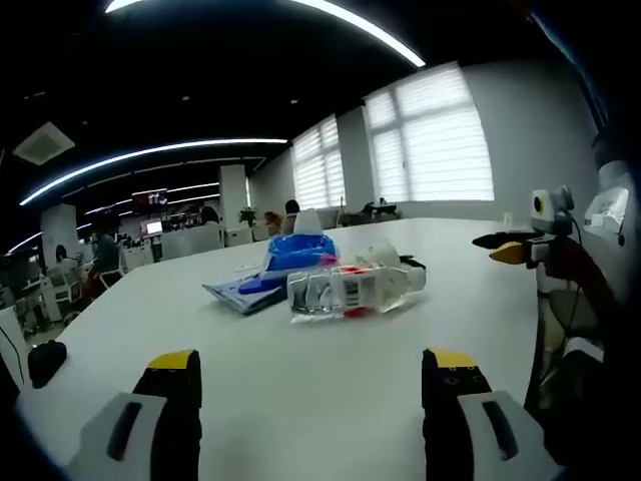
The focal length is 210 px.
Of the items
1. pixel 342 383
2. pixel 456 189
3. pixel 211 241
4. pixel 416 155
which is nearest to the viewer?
pixel 342 383

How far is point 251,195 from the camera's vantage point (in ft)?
18.968

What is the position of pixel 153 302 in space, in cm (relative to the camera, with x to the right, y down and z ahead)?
(-34.7, 10.5, 34.3)

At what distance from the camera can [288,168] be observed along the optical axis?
16.730ft

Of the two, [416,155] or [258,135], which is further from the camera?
[258,135]

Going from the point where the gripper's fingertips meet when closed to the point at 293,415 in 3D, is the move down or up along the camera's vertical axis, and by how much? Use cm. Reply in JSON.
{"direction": "down", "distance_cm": 6.1}

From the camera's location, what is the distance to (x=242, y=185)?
5369mm

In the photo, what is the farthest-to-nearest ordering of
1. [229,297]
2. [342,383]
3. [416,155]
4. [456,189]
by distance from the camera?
1. [416,155]
2. [456,189]
3. [229,297]
4. [342,383]

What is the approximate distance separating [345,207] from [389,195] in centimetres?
98.5

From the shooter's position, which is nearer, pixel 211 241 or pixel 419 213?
pixel 211 241

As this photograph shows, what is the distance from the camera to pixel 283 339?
0.217 meters

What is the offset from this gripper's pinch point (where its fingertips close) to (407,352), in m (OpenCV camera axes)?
(0.084, 0.040, 0.041)

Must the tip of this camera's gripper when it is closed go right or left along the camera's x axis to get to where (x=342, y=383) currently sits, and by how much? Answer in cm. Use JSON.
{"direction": "right", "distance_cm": 2.2}

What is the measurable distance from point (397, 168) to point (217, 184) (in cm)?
465.8

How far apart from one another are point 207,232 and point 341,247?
4.187ft

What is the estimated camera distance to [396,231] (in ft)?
3.069

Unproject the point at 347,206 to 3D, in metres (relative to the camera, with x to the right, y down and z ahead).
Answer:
(0.517, -0.800, 3.661)

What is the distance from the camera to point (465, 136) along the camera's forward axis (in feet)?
5.627

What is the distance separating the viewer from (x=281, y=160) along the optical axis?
534.2 centimetres

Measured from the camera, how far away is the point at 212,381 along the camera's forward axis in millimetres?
147

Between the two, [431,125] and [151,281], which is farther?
[431,125]

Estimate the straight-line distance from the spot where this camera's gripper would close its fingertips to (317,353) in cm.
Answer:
7.8

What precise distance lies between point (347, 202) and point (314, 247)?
11.255ft

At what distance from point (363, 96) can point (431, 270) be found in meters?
3.606

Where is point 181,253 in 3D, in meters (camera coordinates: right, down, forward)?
(-1.050, 0.004, 1.405)

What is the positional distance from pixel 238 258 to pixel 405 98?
300.8cm

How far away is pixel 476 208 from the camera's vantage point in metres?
1.837
